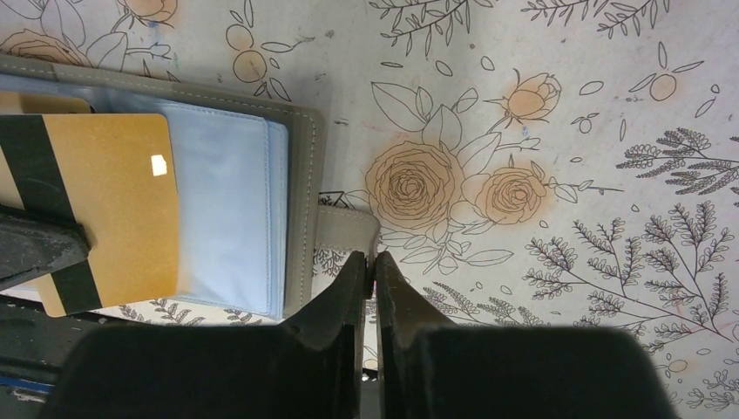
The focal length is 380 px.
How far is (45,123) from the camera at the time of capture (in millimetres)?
126

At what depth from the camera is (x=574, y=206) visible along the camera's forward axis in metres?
0.158

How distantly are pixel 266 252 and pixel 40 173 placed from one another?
83mm

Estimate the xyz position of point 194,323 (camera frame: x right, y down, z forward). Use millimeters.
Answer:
(-93, 57, 195)

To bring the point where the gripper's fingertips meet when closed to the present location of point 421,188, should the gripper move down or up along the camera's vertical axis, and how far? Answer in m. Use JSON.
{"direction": "up", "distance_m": 0.029}

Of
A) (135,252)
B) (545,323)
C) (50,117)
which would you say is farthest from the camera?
(545,323)

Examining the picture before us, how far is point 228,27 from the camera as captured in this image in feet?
0.435

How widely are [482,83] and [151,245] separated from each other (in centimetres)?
14.8

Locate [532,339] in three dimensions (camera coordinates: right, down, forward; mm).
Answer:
(14, 11, 32)

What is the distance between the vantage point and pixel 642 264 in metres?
0.169

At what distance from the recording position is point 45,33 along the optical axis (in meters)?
0.136

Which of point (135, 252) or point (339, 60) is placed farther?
point (135, 252)

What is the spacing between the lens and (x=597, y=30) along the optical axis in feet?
0.422

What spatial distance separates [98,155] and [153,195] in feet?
0.076

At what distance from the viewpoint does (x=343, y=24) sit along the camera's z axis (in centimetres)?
13.1

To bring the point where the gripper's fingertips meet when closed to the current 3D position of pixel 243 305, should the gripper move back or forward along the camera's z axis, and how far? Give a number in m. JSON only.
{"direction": "forward", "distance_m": 0.028}

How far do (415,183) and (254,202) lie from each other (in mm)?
66

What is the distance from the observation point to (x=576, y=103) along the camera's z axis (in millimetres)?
139

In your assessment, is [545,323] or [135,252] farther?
[545,323]

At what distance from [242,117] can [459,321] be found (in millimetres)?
136

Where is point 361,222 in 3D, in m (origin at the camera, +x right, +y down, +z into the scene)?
(-0.005, 0.004, 0.163)

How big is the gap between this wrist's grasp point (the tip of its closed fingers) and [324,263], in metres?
0.034

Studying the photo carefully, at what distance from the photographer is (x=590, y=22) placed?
0.128m

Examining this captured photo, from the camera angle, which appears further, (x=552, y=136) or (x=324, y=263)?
(x=324, y=263)

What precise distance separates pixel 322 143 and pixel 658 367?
207 mm

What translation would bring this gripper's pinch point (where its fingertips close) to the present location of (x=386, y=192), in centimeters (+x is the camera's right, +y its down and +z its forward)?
(0.6, -2.7, 0.9)

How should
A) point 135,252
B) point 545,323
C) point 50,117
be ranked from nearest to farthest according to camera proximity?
1. point 50,117
2. point 135,252
3. point 545,323
